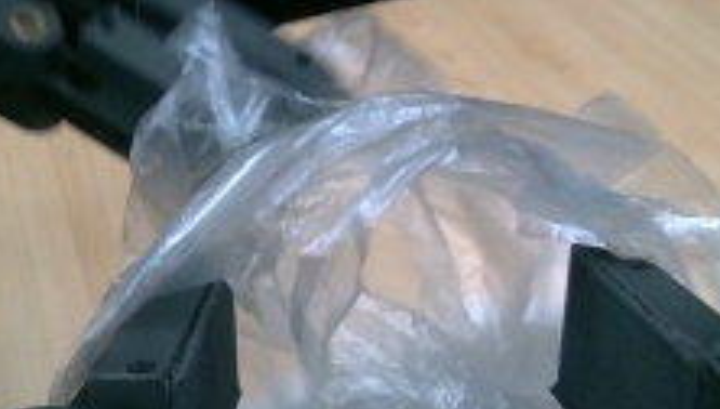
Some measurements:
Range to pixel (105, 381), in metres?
0.068 metres.
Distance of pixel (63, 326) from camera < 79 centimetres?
Yes.
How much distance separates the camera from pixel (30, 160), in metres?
0.411 metres.
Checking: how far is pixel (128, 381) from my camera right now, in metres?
0.068 metres.
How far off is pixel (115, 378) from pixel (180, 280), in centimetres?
2.4 centimetres.
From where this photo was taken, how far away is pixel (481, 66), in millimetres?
485 millimetres.
